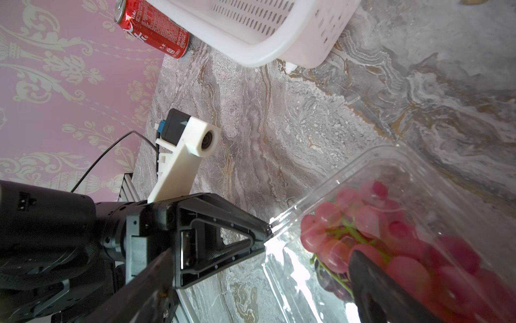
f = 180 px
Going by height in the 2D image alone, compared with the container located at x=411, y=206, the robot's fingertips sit lower.
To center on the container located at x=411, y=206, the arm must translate right.
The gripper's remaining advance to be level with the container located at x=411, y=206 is 2.1 in.
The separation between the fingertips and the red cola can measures 15.5 in.
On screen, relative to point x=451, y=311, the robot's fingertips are higher.
